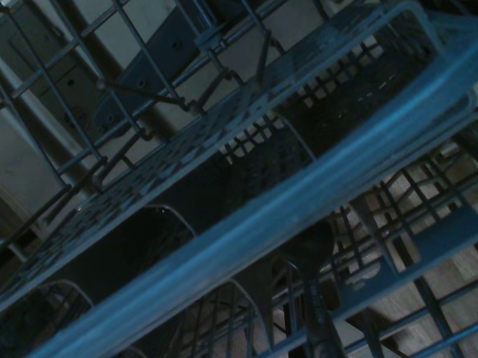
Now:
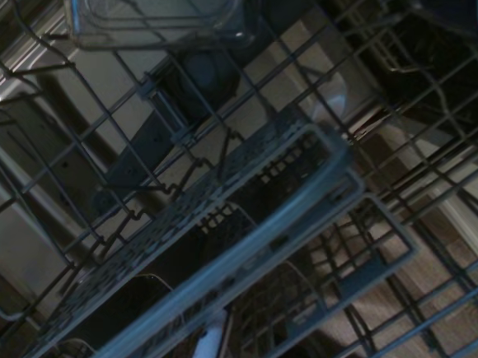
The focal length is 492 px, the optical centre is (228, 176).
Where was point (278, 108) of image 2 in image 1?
[330, 14]
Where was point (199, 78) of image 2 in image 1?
out of view
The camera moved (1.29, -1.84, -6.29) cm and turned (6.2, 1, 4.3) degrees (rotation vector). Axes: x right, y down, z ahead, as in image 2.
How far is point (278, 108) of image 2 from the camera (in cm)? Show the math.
In image 1: (330, 14)
Lens distortion: small
Without the rotation = (330, 14) rotated by (-6.2, -1, -4.3) degrees = (308, 65)
Shift in y = 65 - 108 = -43 px
Pixels from centre = 65 - 176 = -111 px
Depth = (focal length * move down - pixels from centre * move ahead) / shift = (492 * (-1.84) - (-111) * (-6.29)) / (-43) = (-905.28 - 698.19) / (-43) = -1603.47 / (-43) = 37.3 cm
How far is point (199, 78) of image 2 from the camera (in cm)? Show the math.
In image 1: out of view, so can't triangulate
Depth: about 35.3 cm
